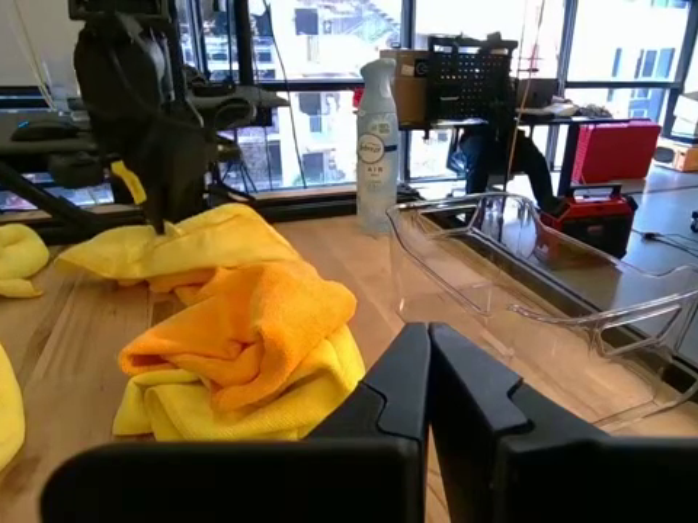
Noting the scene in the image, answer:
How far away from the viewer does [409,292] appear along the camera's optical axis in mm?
537

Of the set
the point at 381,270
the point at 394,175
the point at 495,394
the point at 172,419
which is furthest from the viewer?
the point at 394,175

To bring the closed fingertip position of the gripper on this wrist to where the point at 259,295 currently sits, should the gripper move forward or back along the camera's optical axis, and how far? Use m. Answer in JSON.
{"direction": "forward", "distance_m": 0.234}

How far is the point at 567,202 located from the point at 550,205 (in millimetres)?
98

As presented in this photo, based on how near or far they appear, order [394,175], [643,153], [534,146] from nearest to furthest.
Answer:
[394,175] < [534,146] < [643,153]

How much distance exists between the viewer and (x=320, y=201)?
2.733 ft

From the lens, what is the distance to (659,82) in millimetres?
4163

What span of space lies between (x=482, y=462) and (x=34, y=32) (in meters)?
3.74

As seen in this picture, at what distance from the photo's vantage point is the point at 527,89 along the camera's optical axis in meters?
2.76

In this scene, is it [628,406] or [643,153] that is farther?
[643,153]

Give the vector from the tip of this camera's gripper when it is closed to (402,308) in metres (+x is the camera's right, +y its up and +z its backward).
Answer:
(0.039, -0.032, -0.397)

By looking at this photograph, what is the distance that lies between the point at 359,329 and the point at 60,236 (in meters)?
0.49

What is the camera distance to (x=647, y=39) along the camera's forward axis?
157.19 inches

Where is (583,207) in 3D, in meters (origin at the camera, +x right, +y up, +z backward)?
(1.330, 0.308, -2.568)

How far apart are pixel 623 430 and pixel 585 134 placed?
11.265ft

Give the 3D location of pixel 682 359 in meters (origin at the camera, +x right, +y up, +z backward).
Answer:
(0.276, -0.081, -0.366)

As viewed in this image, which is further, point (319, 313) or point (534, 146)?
point (534, 146)

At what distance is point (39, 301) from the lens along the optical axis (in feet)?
1.77

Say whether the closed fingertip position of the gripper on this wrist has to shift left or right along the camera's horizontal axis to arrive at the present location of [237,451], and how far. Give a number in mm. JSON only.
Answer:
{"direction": "left", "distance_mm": 28}

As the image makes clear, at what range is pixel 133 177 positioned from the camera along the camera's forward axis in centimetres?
48.0

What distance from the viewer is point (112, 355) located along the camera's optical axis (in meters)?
0.44

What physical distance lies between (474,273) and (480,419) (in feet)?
1.75

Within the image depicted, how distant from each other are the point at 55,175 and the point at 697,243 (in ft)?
12.13

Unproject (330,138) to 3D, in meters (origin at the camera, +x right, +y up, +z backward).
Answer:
(-0.128, 0.935, -3.628)

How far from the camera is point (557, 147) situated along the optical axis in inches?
133.13

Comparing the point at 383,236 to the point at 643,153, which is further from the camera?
the point at 643,153

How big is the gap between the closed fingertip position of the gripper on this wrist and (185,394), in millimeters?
270
